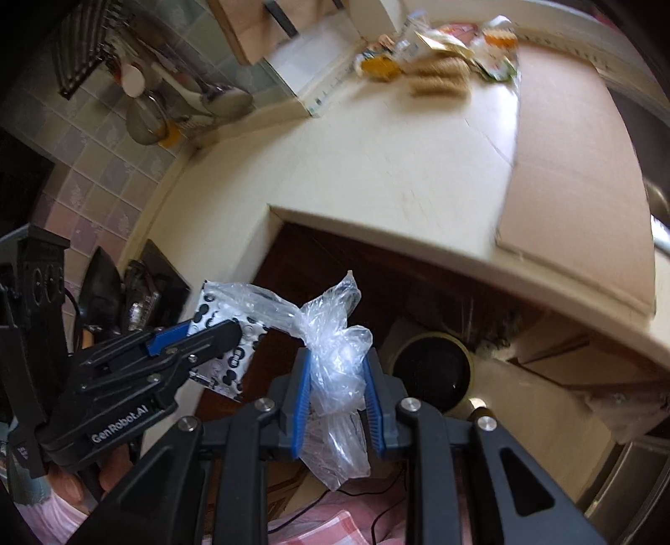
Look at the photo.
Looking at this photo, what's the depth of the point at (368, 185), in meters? 0.246 m
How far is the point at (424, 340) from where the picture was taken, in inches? 26.8 in
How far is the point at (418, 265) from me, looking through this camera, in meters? 0.279 m
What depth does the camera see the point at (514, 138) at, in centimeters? 18.1 cm
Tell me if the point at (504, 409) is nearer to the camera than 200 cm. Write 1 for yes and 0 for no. 1
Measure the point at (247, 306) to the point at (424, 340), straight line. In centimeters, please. 62.3 cm
